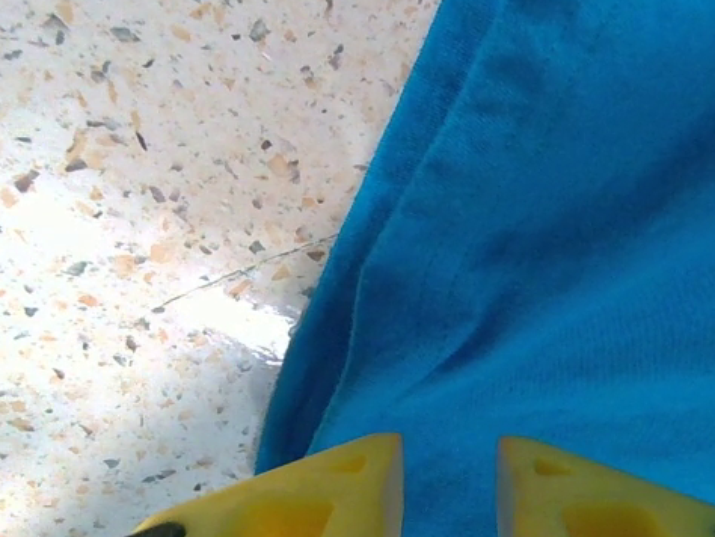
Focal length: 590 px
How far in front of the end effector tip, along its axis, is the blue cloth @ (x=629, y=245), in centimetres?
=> 4.9 centimetres
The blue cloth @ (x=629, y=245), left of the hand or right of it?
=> Right
